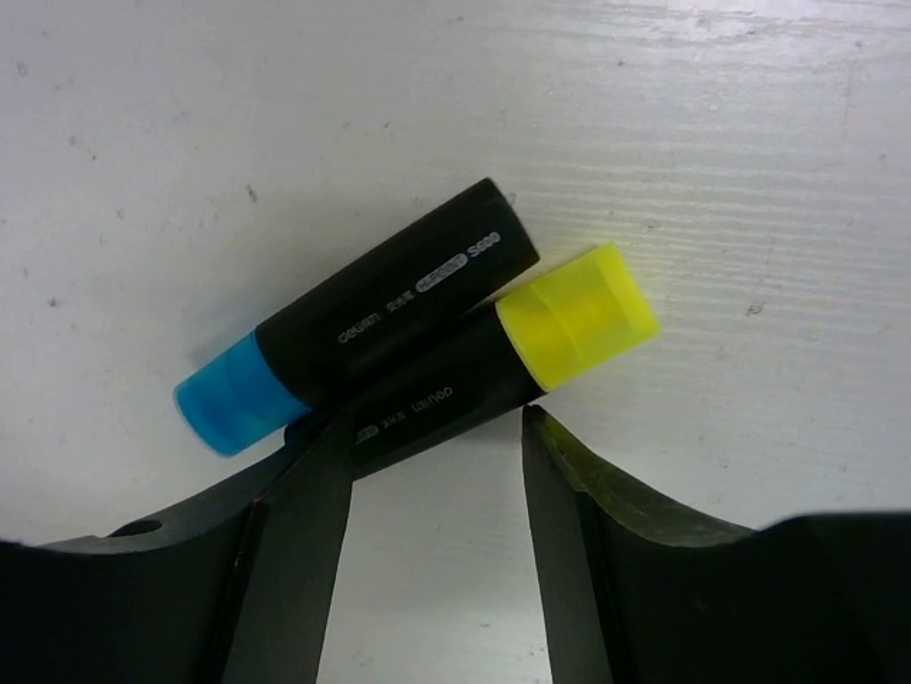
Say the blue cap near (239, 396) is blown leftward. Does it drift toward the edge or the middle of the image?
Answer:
the edge
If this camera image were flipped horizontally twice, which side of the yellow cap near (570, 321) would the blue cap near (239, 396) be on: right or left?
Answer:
left
